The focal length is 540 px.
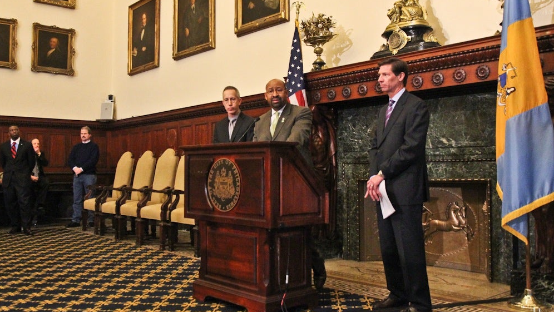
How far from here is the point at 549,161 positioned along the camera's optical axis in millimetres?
3840

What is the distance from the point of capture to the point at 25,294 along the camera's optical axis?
416 centimetres

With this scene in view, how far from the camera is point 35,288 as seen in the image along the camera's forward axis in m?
4.36

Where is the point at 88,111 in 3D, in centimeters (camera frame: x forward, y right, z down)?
(1117, -391, -92)

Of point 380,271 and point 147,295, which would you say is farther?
point 380,271

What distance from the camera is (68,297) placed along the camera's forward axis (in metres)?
4.08

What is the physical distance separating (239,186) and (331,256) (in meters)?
2.76

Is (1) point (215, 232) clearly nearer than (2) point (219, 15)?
Yes

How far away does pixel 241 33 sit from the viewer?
8031mm

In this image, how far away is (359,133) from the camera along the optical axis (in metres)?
6.00

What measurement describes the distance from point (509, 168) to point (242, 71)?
191 inches

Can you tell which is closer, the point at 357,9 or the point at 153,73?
the point at 357,9

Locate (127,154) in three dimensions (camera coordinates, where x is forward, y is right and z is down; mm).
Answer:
(8494, -2368, -26)

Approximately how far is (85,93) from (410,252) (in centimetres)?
923

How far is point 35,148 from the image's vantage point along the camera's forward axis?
9.68m

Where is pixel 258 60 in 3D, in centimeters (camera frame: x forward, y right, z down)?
(776, -26, -136)

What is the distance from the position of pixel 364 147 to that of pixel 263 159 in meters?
2.67

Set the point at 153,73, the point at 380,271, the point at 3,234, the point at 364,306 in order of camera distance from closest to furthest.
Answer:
the point at 364,306 < the point at 380,271 < the point at 3,234 < the point at 153,73

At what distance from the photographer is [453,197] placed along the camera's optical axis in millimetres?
5458

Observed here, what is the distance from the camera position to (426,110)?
3513 millimetres

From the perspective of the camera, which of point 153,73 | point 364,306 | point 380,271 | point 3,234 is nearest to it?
point 364,306

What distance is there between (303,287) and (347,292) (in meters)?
0.69

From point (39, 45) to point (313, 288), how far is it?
8865 mm
